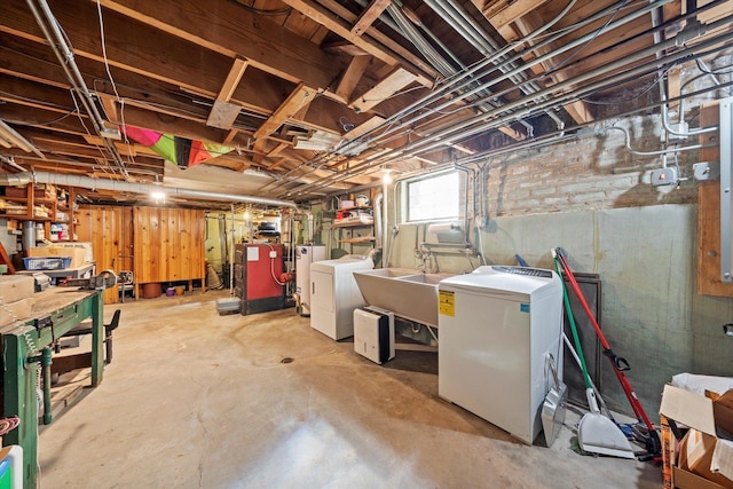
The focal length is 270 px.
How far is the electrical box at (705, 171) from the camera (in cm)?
175.6
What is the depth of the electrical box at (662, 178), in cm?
189.9
